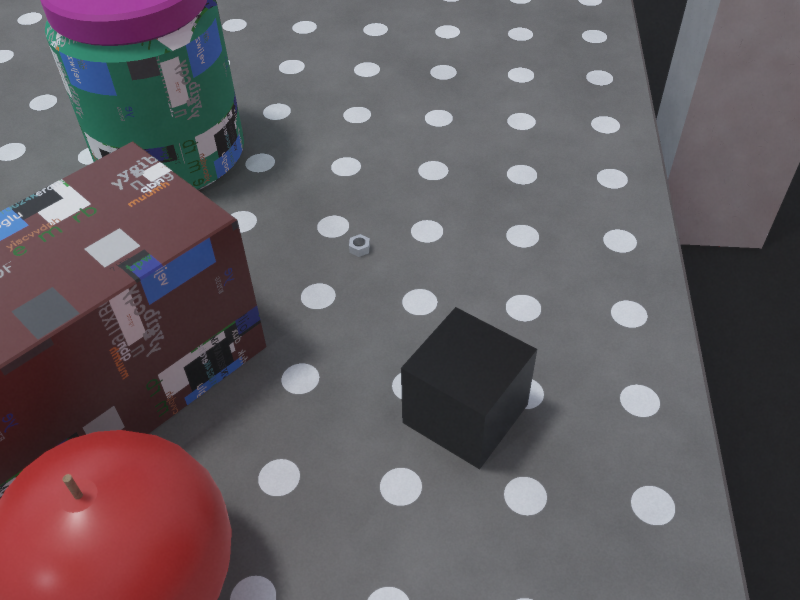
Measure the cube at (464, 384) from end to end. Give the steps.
Actual size: about 5.2 cm
Edge pixels: (431, 440), (498, 329)
Size in the image = sqrt((498 - 431)^2 + (440 - 329)^2) = 130 px
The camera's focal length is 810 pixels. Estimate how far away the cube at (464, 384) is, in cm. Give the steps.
Distance = focal length * actual size / size in the image = 810 * 5.2 / 130 = 32.4 cm
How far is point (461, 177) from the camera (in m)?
0.434
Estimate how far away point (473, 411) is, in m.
0.292
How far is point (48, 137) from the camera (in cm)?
46.5
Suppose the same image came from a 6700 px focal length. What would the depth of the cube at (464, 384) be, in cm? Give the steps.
Distance = focal length * actual size / size in the image = 6700 * 5.2 / 130 = 268.0 cm
